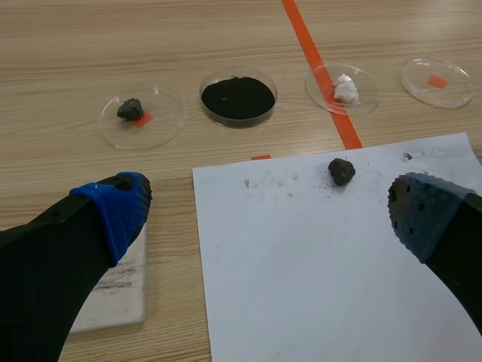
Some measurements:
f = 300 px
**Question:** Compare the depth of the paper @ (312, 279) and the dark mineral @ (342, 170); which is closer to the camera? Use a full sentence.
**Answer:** Of the paper @ (312, 279) and the dark mineral @ (342, 170), the camera is closer to the paper.

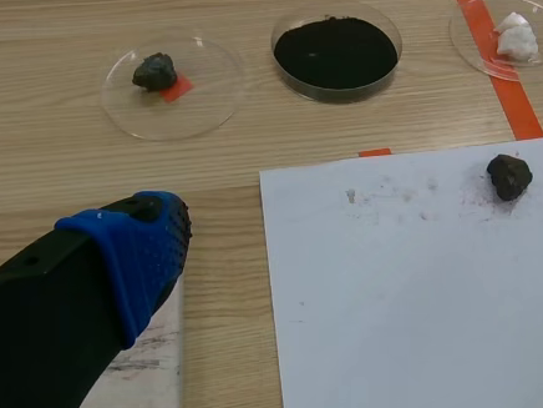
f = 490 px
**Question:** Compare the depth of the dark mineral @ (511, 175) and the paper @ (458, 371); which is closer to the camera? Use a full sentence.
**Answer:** Of the dark mineral @ (511, 175) and the paper @ (458, 371), the camera is closer to the paper.

